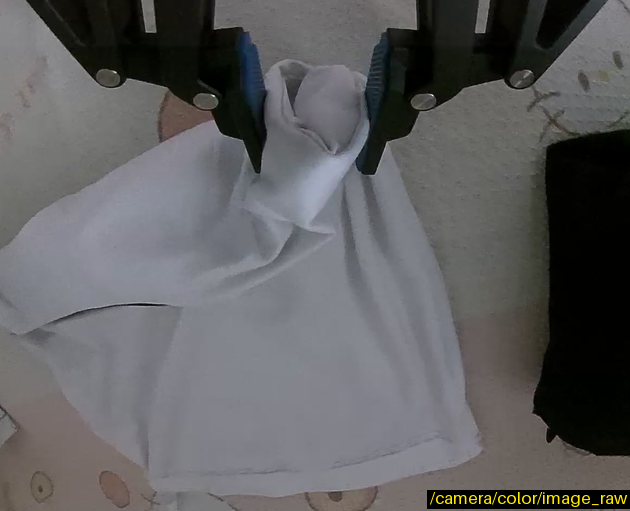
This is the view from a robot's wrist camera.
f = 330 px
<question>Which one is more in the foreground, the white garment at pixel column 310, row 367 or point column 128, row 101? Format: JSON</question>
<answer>{"value": "point column 128, row 101"}</answer>
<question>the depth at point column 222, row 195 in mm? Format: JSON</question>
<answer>{"value_mm": 167}</answer>
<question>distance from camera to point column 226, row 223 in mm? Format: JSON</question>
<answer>{"value_mm": 169}</answer>
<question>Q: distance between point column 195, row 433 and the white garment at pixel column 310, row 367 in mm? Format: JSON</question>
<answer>{"value_mm": 122}</answer>
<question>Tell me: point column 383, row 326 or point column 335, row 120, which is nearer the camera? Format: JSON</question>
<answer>{"value": "point column 335, row 120"}</answer>
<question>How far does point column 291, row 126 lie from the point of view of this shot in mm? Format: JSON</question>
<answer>{"value_mm": 108}</answer>
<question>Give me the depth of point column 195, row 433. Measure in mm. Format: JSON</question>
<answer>{"value_mm": 231}</answer>
